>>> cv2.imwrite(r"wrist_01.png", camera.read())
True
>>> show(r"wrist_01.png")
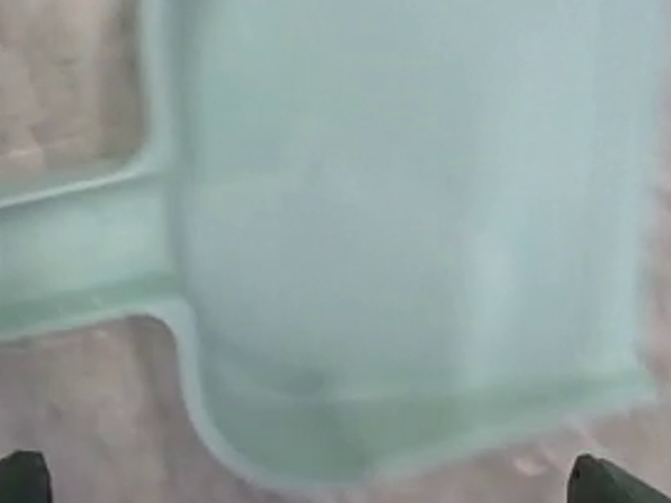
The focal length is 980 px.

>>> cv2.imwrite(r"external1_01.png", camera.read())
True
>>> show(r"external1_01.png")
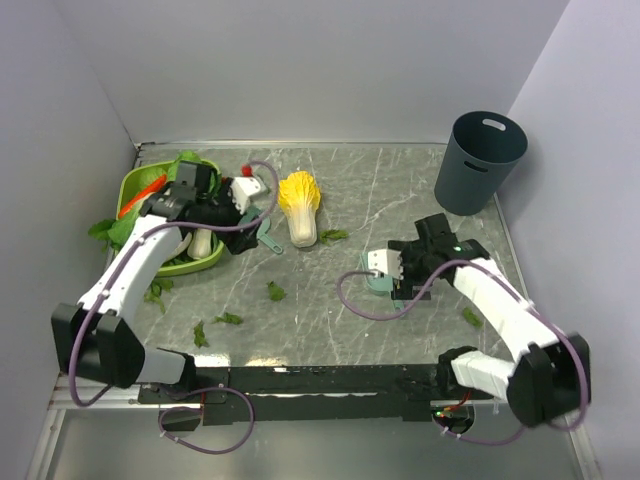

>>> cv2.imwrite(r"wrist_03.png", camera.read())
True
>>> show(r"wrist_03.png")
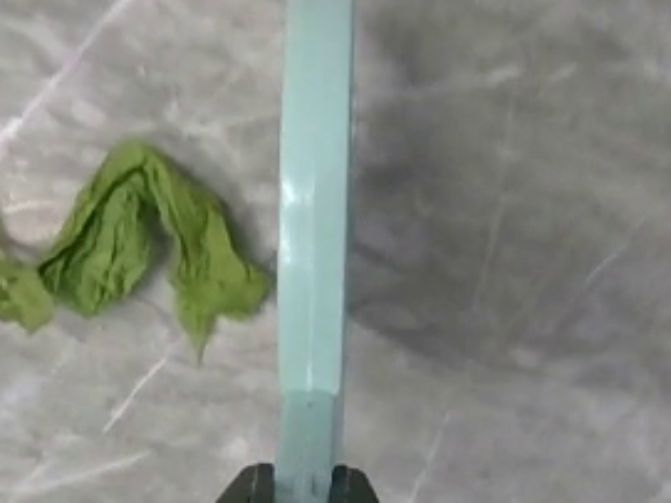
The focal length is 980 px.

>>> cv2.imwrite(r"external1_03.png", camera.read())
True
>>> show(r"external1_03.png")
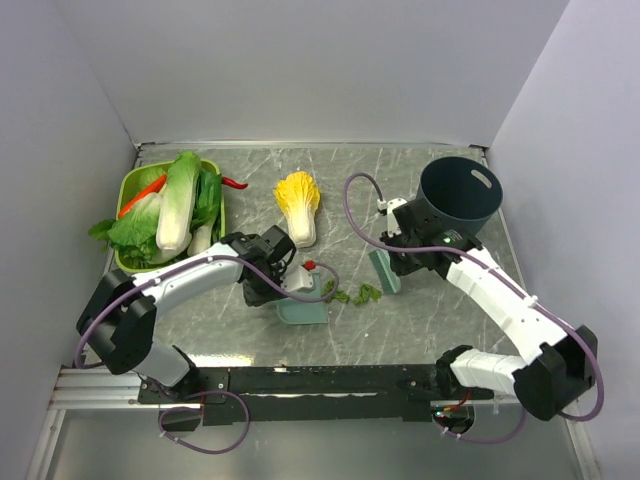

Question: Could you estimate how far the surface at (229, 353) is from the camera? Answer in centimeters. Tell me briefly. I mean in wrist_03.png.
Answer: Around 28.8 centimeters.

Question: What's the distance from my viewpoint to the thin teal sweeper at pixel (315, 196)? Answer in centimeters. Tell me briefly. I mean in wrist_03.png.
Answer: Roughly 13.9 centimeters from the viewpoint.

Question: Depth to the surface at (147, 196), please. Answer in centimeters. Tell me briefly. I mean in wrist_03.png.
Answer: The camera is 27.7 centimeters from the surface at (147, 196).

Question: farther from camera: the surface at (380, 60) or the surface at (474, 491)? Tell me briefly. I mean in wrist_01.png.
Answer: Looks like the surface at (474, 491).

